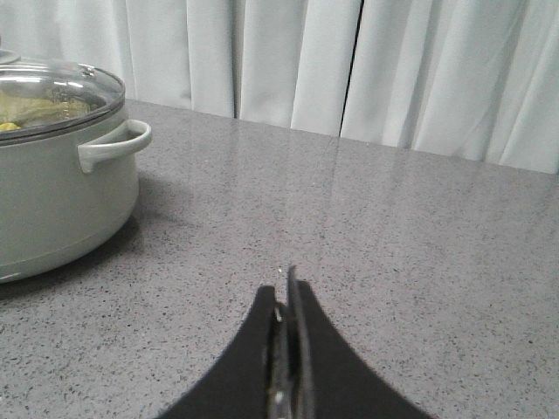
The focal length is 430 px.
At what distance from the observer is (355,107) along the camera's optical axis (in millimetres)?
739

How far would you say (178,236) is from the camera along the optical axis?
0.459m

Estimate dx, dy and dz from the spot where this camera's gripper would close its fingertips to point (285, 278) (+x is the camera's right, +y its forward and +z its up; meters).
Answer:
(0.005, 0.297, -0.044)

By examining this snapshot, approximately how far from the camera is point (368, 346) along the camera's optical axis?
1.138 ft

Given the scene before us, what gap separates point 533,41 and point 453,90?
123 millimetres

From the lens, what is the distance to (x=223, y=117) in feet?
2.650

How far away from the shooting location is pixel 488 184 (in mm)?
644

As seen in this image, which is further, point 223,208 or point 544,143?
point 544,143

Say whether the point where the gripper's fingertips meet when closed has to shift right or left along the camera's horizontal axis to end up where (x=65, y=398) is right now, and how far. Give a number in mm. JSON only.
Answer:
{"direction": "left", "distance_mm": 142}

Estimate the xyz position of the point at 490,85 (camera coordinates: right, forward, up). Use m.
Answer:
(0.327, 0.664, 0.174)

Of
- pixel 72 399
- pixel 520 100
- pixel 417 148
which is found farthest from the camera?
pixel 417 148

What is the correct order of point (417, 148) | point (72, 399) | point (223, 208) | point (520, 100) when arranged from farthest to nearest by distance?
1. point (417, 148)
2. point (520, 100)
3. point (223, 208)
4. point (72, 399)

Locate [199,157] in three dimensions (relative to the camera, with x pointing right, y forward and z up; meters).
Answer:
(-0.115, 0.642, 0.063)

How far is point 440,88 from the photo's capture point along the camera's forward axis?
0.684m

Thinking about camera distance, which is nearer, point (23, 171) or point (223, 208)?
point (23, 171)

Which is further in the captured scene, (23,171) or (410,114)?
(410,114)

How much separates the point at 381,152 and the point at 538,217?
0.251 m

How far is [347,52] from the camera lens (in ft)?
2.301

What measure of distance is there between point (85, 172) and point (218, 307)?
0.518ft

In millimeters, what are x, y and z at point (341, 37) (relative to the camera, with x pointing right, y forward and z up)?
(104, 690, 259)

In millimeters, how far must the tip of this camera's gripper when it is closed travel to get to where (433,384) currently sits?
257

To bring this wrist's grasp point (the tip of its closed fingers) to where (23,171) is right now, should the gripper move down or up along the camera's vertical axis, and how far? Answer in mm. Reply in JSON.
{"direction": "up", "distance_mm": 53}

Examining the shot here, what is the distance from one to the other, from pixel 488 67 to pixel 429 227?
0.298 m

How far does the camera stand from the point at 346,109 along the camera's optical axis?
0.746 m

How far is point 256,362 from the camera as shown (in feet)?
0.252

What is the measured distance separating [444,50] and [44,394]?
657 mm

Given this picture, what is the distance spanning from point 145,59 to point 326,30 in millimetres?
340
